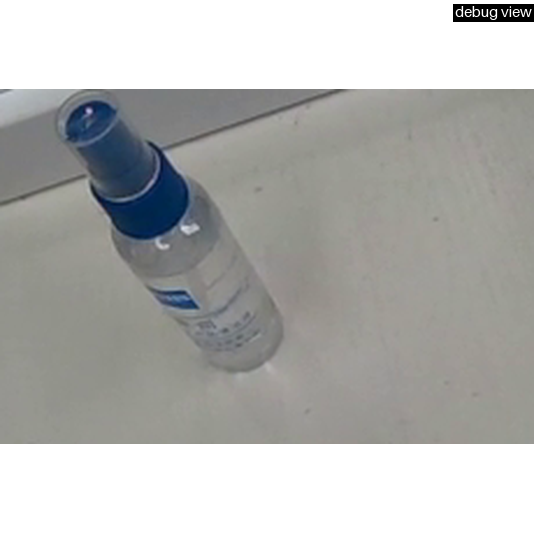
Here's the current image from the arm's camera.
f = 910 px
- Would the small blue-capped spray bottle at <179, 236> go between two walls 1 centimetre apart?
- Nope.
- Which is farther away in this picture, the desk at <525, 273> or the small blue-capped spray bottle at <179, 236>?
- The desk.
